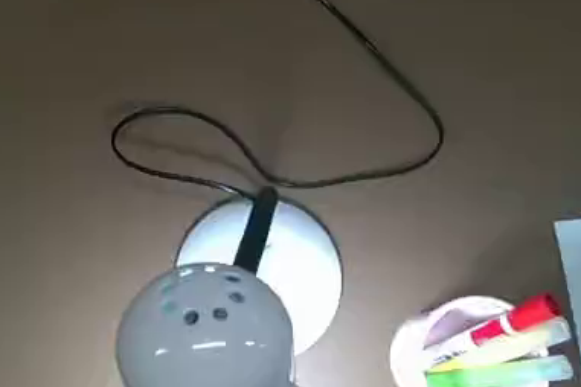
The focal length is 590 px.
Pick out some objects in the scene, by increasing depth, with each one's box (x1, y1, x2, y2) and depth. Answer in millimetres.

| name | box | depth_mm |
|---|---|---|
| red marker | [421, 294, 561, 372] | 368 |
| yellow marker | [427, 317, 572, 373] | 369 |

